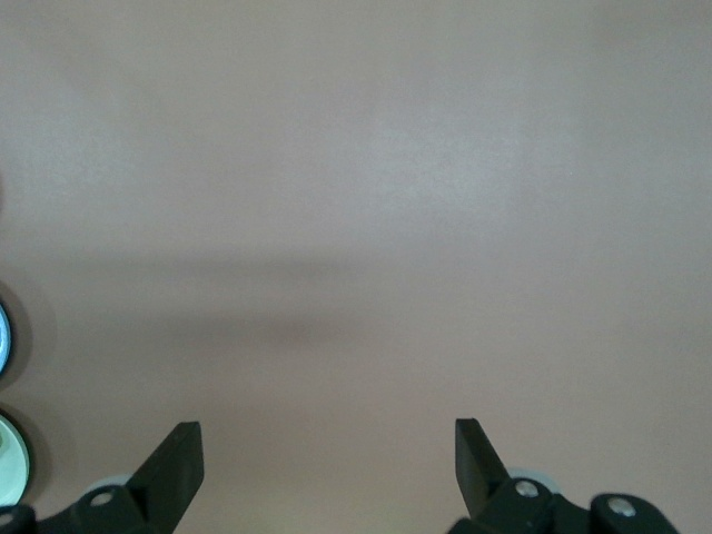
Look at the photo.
[request] If you measured straight from point <672, 356> to point <147, 431> with a ruler, what would you get? I need it in inches.
[reply] 30.8
[request] From the camera, how far is point <672, 356>? I need it in inches.
[reply] 24.4
[request] 54 inches: is point <402, 225> farther than that from the camera? True or false?
[reply] false
[request] Can you tell if point <619, 197> is more than 51 inches away from the camera? True or false?
[reply] false
[request] Please report the distance between the lens and point <477, 100>. I need it in inches.
[reply] 22.6
